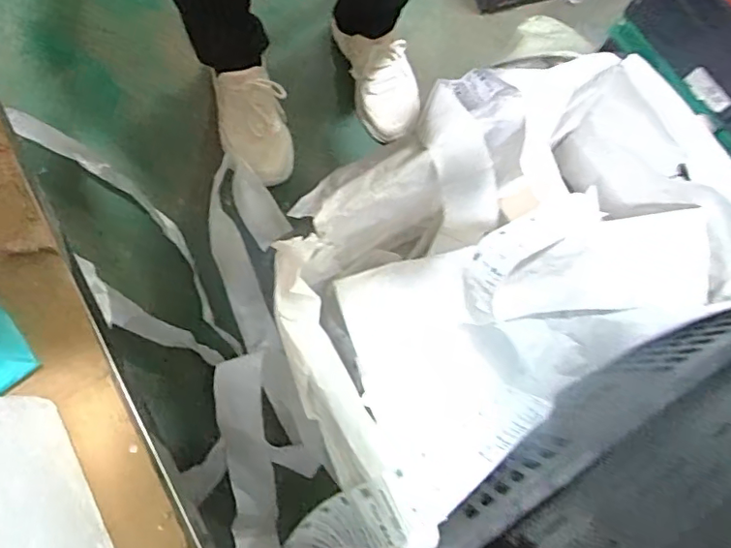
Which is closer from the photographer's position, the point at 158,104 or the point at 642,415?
the point at 642,415

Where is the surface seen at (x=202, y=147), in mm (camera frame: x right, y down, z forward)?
(-256, -199, 851)

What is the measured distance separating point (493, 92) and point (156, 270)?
0.53 metres

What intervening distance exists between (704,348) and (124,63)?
35.68 inches

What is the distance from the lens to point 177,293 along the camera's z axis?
2.580ft

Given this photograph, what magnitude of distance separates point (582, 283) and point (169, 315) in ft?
1.82

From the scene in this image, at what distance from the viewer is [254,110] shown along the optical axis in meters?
0.80

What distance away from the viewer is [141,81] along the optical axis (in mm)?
867

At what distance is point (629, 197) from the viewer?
27.61 inches

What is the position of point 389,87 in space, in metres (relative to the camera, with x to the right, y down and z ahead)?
(0.037, -0.286, 0.821)

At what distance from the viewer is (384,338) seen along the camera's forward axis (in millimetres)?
660

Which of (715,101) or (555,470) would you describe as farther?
(715,101)

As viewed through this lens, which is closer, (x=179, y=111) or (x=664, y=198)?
(x=664, y=198)

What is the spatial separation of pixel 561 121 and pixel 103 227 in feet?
2.17

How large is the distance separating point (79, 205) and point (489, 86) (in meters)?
0.63

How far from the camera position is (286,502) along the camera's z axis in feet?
2.49

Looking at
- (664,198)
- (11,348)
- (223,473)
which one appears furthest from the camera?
(223,473)

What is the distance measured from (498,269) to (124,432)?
402mm

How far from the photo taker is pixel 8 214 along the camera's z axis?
1.865 feet

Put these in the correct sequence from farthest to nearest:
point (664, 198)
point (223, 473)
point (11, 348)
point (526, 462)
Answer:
point (223, 473)
point (664, 198)
point (526, 462)
point (11, 348)

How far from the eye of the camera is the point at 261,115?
31.14 inches

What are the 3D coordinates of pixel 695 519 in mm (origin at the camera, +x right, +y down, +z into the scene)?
(220, 163, 378)

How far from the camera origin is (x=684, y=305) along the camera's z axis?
649 millimetres
